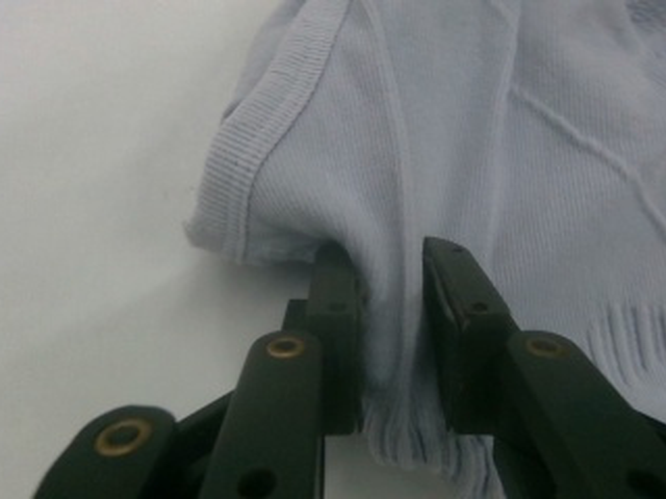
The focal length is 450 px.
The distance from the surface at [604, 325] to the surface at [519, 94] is 3.5 inches.
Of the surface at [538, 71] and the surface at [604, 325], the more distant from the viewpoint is the surface at [538, 71].
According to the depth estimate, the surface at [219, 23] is 6.9 inches from the camera.
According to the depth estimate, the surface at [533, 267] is 5.5 inches from the camera.
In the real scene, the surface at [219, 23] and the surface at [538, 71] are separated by 4.9 inches, point to point.
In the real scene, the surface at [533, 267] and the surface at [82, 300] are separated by 5.3 inches, point to point.
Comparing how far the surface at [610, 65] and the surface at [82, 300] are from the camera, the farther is the surface at [610, 65].
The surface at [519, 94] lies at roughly 6.6 inches from the camera.
